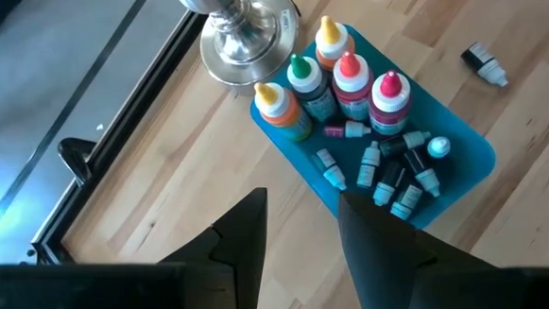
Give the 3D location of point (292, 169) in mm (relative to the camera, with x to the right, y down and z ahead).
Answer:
(21, 17, 347)

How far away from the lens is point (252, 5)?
0.350 m

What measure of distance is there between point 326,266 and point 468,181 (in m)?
0.157

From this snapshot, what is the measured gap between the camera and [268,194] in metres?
0.350

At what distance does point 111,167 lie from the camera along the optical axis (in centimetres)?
43.3

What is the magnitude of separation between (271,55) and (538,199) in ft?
0.959

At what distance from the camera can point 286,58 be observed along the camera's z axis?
34.4 cm

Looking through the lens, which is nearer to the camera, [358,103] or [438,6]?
[358,103]

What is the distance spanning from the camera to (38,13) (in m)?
1.961

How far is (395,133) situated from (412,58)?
0.096 meters

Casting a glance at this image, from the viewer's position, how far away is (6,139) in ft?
5.955

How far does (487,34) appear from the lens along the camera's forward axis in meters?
0.303

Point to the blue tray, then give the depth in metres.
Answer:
(467, 149), 0.248 metres

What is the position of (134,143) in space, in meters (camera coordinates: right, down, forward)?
(-0.194, -0.016, 0.428)

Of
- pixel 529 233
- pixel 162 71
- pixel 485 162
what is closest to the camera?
pixel 485 162

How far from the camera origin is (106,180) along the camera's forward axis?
0.431m

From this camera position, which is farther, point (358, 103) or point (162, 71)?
point (162, 71)

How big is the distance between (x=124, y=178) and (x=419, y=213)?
0.369m
